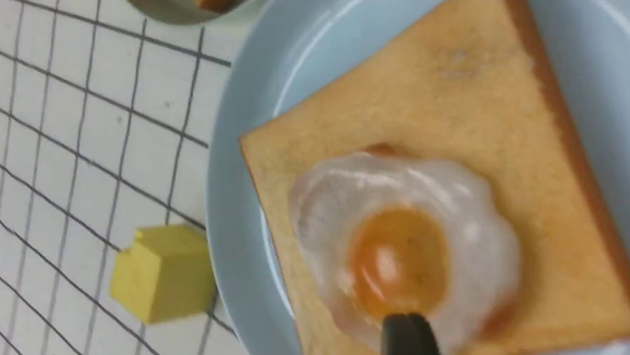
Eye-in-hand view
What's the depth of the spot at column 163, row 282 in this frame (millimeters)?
279 mm.
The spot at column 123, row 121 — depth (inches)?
13.8 in.
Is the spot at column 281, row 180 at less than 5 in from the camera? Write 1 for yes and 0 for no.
0
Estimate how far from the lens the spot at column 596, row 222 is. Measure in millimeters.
171 mm.
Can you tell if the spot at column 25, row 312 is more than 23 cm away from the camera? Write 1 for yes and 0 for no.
1
